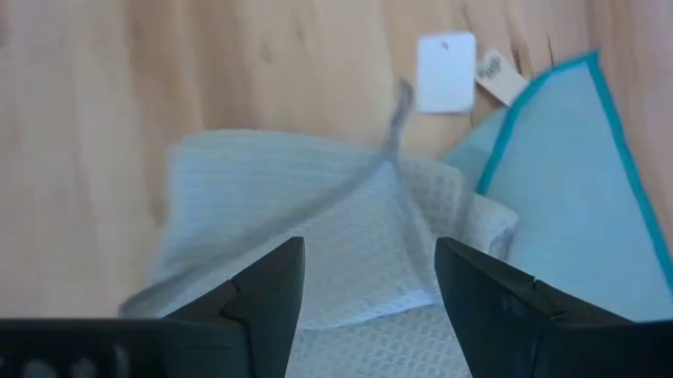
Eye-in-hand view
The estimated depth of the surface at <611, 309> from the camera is 0.211 meters.
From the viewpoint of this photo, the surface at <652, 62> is 0.211 meters away.
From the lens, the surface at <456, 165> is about 0.218 meters away.
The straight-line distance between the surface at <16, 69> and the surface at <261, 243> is 0.212 meters.
